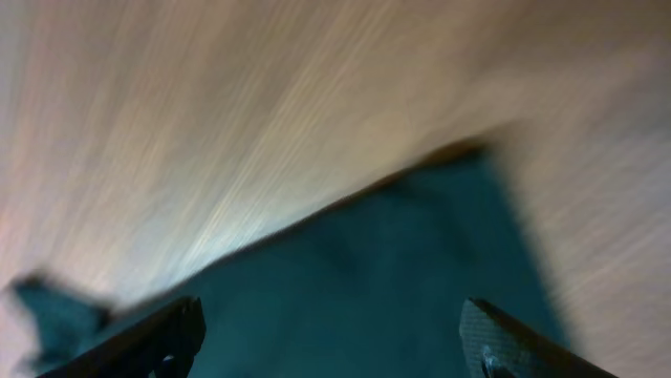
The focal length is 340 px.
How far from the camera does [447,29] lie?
15.8 centimetres

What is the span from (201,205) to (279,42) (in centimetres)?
12.5

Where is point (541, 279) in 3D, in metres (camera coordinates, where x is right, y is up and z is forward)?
(0.098, -0.043, 0.158)

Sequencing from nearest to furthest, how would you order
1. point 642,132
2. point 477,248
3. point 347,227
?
point 642,132
point 477,248
point 347,227

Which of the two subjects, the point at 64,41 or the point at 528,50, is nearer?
the point at 528,50

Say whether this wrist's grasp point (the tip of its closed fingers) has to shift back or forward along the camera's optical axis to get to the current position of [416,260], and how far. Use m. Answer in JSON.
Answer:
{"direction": "forward", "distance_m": 0.088}

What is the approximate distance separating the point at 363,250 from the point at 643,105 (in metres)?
0.14

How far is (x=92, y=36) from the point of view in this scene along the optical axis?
0.26m

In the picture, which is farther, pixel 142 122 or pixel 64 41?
pixel 64 41

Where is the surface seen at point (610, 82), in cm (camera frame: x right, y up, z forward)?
(11.2, 4.2, 13.6)

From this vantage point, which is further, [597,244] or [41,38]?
[41,38]

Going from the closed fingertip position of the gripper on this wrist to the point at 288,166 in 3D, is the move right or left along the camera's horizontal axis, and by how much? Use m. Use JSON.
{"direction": "left", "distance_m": 0.026}

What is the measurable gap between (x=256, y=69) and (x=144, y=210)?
0.506 ft

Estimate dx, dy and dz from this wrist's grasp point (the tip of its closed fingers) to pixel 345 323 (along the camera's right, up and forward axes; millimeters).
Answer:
(8, -49, 115)

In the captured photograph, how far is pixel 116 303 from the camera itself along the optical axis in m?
0.31

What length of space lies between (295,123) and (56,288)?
0.35 metres

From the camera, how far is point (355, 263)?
199mm

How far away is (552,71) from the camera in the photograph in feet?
0.47

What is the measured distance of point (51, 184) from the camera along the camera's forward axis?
0.33m

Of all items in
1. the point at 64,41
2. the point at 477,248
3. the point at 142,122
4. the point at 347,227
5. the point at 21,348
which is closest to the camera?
the point at 477,248

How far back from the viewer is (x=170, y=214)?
26.0 cm

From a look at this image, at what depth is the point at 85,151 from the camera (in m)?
0.29

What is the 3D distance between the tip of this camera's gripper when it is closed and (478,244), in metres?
0.10

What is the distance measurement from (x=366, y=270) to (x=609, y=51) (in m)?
0.15

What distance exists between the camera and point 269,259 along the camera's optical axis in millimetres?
226

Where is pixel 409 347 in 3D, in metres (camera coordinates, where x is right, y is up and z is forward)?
(0.044, -0.091, 0.193)

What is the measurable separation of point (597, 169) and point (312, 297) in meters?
0.16
